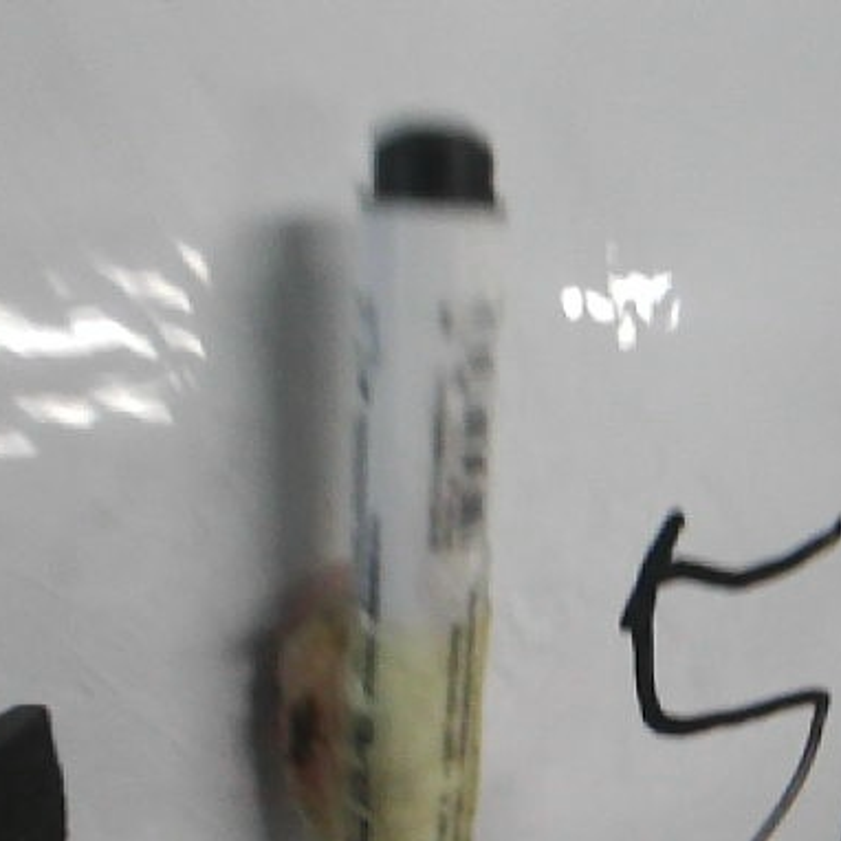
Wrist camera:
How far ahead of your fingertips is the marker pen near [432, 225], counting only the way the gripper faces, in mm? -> I'd say 11 mm.
